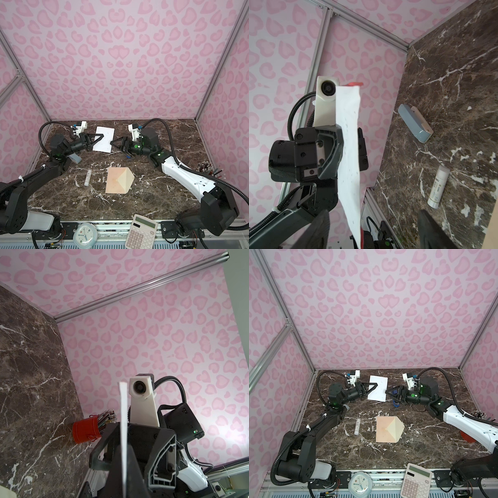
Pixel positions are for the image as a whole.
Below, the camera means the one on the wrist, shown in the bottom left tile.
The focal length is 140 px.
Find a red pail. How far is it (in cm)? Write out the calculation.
Location: (86, 430)
Endpoints: (72, 432), (98, 427)
Apparent size = √((98 − 72)² + (432 − 427)²) = 26 px
Real size ≈ 11.1 cm
Distance = focal length × real size / apparent size = 140 × 11.1 / 26 = 59.8 cm
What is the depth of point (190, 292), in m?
0.76
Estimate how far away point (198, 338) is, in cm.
76.8
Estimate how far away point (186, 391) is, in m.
0.78
